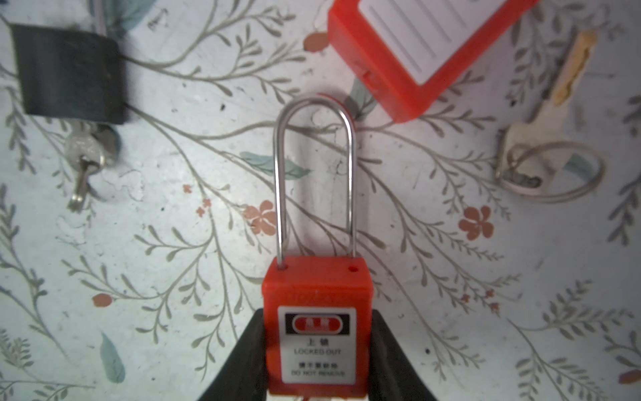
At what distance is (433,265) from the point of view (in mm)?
96

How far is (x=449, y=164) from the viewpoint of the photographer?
87 millimetres

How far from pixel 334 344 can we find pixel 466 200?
72 millimetres

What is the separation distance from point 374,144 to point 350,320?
0.060 m

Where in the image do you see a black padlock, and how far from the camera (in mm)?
(69, 73), 77 mm

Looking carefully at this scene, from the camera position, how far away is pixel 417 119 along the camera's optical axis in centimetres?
8.4

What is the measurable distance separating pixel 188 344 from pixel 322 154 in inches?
4.36

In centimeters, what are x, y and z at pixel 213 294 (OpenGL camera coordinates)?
(-4.9, -4.4, -10.6)

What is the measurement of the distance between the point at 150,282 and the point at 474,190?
14.8 centimetres

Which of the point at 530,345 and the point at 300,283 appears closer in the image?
the point at 300,283

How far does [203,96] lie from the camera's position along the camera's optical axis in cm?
8.8

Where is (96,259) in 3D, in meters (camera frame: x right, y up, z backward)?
(-0.104, -0.029, -0.105)

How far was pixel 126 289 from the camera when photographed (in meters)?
0.108

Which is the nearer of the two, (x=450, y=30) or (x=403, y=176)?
(x=450, y=30)

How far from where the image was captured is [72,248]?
10.5 cm

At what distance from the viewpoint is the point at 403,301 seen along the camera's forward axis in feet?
0.329

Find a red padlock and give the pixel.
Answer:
[317, 288]

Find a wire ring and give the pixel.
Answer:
[556, 145]

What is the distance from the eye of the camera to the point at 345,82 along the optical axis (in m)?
0.083
